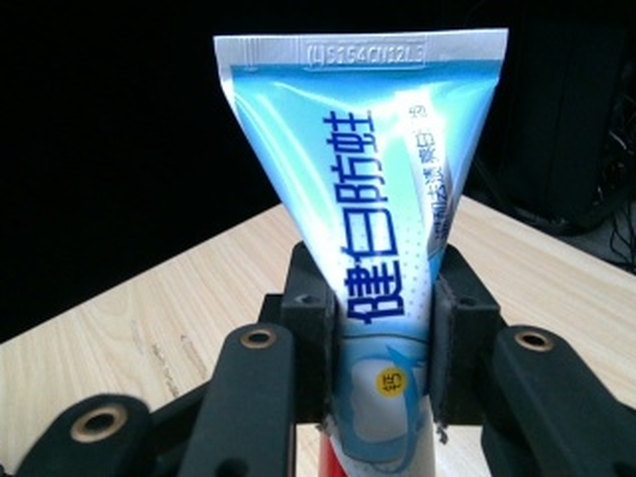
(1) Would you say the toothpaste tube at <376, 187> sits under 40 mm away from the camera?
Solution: No.
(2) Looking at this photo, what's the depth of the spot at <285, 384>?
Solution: It's 60 mm away.
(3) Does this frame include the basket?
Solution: No.
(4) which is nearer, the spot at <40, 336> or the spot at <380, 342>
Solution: It looks like the spot at <380, 342> is nearer.
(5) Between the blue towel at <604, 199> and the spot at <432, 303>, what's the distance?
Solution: I don't see any blue towel in this image.
